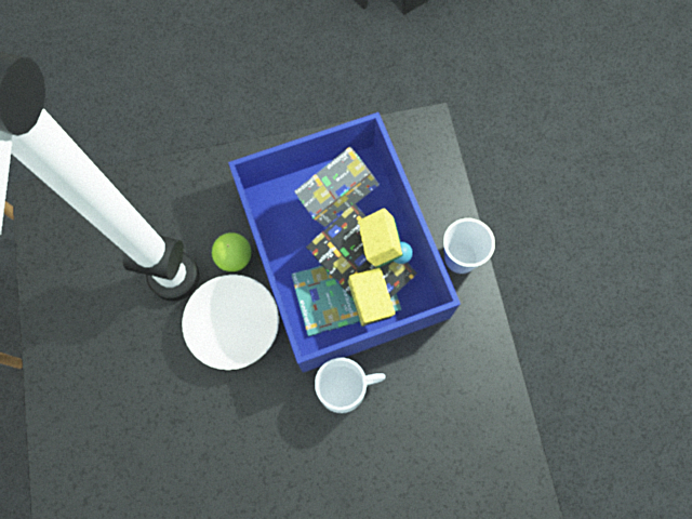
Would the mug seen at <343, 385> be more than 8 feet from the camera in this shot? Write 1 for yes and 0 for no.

0

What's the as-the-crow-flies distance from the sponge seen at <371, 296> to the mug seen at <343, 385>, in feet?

0.6 feet

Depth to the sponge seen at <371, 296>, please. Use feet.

3.9 feet

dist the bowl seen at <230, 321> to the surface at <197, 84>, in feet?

4.0 feet

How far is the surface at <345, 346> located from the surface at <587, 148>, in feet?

4.5 feet

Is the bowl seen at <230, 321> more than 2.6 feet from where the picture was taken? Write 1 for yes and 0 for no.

1

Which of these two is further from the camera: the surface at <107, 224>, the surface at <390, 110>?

The surface at <390, 110>

